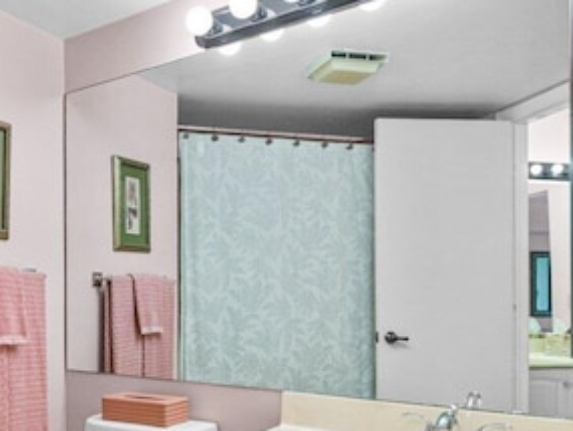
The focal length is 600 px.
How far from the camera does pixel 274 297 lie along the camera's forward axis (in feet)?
6.43

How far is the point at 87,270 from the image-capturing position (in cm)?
219

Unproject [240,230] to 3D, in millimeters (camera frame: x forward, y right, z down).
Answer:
(2041, -160, 52)

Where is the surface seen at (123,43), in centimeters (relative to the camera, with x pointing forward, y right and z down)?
(224, -60, -63)

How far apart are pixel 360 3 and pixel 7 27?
1196 millimetres

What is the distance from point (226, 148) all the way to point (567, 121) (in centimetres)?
96

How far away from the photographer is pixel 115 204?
2178mm

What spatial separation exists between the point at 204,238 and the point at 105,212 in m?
0.42

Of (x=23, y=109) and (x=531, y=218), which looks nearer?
(x=531, y=218)

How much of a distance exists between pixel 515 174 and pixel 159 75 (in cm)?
117

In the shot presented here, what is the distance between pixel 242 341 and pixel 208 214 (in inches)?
17.6

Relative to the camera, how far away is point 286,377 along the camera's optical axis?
1.87m

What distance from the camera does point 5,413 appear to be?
1.77m

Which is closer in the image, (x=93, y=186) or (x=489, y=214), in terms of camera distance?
(x=489, y=214)

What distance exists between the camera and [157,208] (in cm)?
212

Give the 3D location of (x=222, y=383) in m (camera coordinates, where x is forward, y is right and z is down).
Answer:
(1.94, -0.21, 0.55)

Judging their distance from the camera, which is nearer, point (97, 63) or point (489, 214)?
point (489, 214)

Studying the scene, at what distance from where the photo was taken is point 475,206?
5.75ft

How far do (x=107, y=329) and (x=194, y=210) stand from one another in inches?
21.9

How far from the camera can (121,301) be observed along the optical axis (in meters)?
2.13

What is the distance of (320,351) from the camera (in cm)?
186
